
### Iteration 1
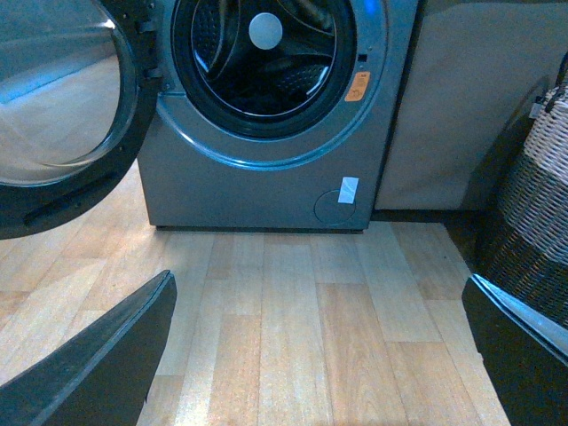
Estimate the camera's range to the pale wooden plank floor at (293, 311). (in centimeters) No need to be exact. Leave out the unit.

82


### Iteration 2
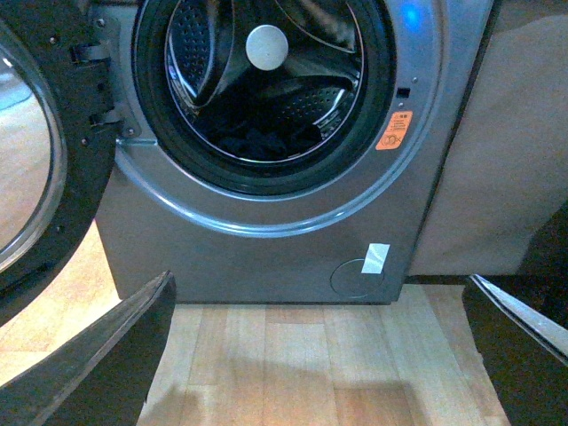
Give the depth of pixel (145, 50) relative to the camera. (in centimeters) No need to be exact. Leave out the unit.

49


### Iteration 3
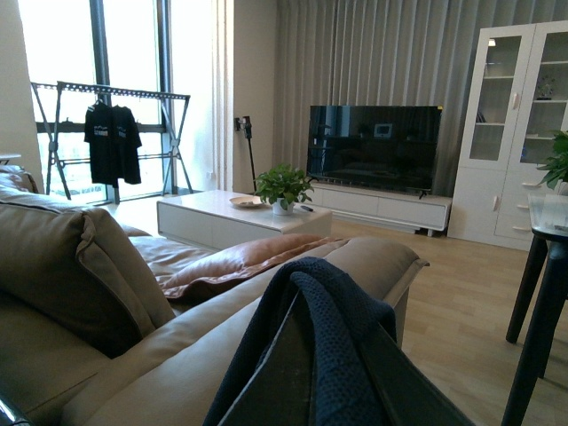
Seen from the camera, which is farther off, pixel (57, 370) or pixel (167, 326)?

pixel (167, 326)

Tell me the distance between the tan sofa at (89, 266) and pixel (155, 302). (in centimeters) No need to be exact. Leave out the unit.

16

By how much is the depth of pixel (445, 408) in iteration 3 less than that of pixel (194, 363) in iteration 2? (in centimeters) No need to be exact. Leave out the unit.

61

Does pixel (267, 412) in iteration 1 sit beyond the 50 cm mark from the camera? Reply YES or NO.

YES

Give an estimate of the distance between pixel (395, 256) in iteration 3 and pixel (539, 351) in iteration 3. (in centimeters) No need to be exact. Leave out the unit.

63

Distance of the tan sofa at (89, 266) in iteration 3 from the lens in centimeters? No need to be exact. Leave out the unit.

52

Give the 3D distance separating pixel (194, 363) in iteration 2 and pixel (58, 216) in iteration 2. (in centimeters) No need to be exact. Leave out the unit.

37

